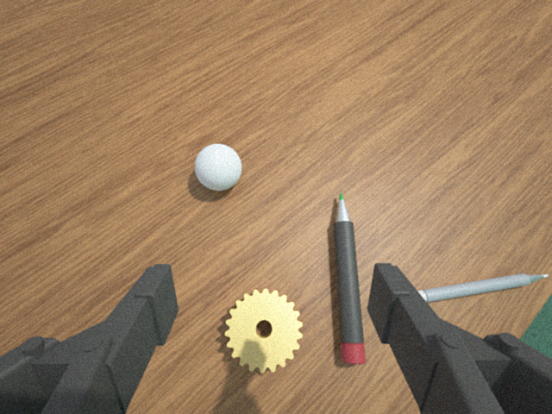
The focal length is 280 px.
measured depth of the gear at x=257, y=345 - 0.209 m
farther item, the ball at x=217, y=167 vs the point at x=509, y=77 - the point at x=509, y=77
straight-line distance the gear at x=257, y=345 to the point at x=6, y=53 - 0.424 m
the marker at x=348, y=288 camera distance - 0.231 m
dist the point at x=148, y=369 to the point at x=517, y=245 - 0.349 m
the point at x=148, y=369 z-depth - 0.219 m
